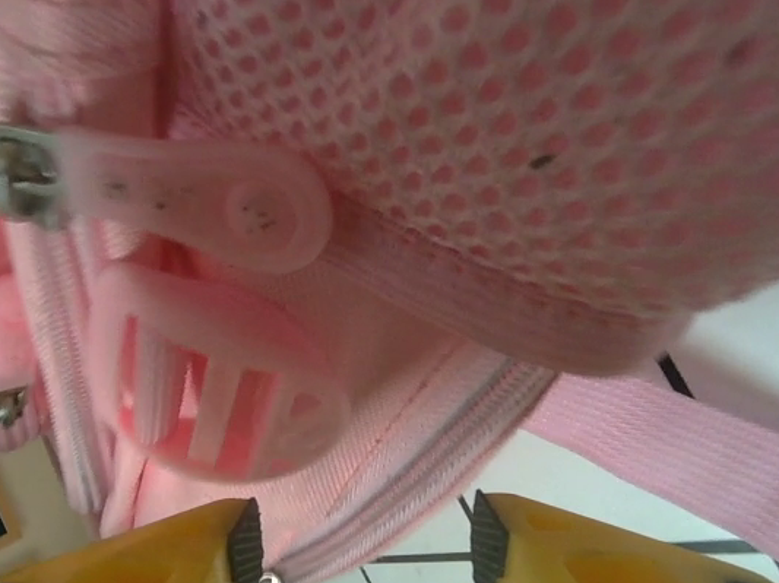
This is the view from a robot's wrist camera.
From the hand's current position, the pink webbing strap at pixel (749, 478) is to the right.
Only counting the approach direction, the pink webbing strap at pixel (749, 478) is forward of the fingertip plane by 4.0 cm.
